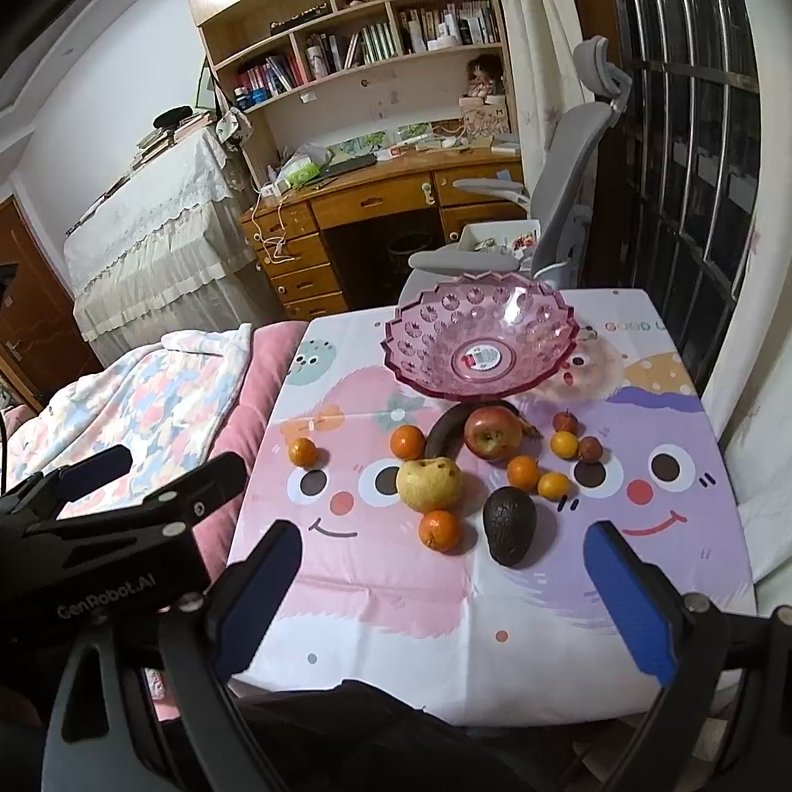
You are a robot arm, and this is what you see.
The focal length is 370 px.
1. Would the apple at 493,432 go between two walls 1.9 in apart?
Nope.
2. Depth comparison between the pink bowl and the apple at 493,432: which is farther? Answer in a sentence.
Between the pink bowl and the apple at 493,432, the more distant from the lens is the pink bowl.
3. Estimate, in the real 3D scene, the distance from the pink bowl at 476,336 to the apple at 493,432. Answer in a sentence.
distance from the pink bowl at 476,336 to the apple at 493,432 is roughly 9.1 in
